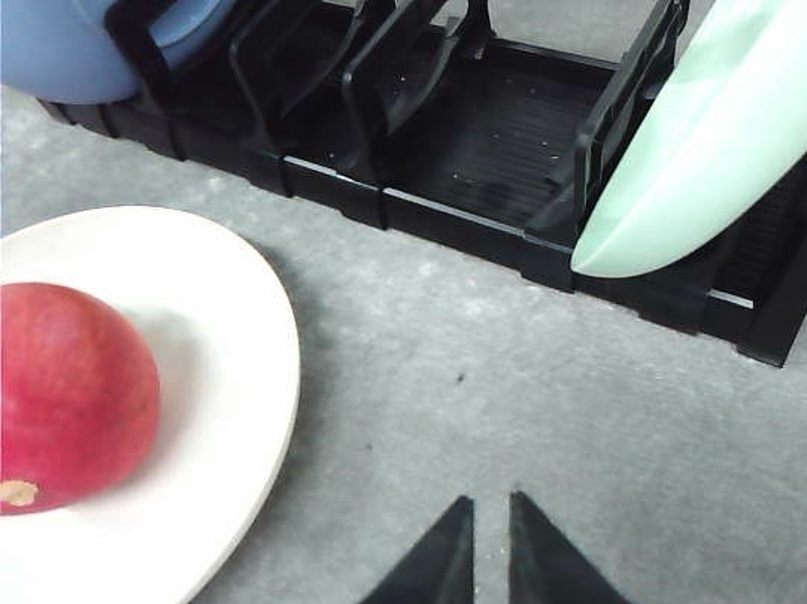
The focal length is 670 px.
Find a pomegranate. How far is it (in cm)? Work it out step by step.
Pixel: (67, 394)
Edges: (80, 291), (80, 500)
Size in pixels = 500 - 291 = 209 px
Actual size ≈ 7.2 cm
Depth = focal length × actual size / size in pixels = 670 × 7.2 / 209 = 23.1 cm
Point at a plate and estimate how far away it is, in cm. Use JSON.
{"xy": [225, 343], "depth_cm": 28.3}
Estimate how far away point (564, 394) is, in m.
0.254
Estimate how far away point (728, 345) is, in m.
0.255
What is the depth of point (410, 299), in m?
0.286
